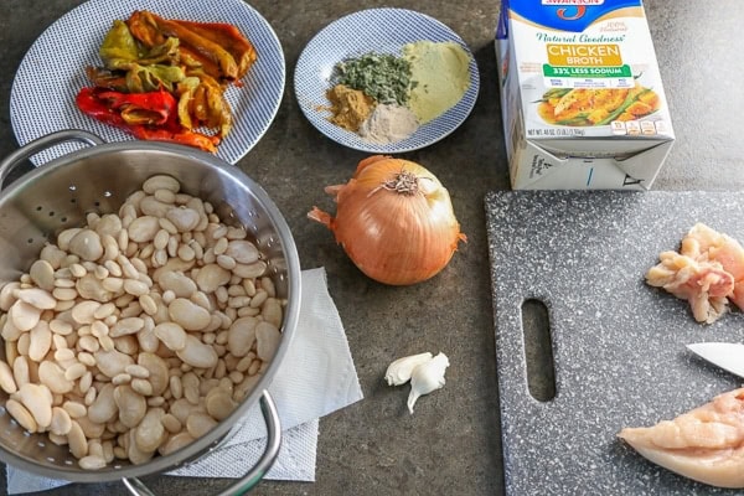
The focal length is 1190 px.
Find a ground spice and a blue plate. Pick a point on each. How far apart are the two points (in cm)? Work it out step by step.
Ground spice: at (437, 77), depth ≈ 100.3 cm
Blue plate: at (376, 41), depth ≈ 102.8 cm
Offset across the image ≈ 6.2 cm
Depth offset = 102.8 - 100.3 = 2.5 cm
Straight-line distance = sqrt(offset across the image^2 + depth offset^2) = sqrt(6.2^2 + 2.5^2) = 6.7 cm
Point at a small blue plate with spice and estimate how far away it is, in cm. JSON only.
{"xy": [386, 81], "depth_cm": 99.6}
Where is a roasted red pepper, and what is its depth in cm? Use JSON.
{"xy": [143, 115], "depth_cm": 96.9}
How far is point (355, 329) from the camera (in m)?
0.907
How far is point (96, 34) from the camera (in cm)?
102.2
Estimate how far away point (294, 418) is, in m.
0.866
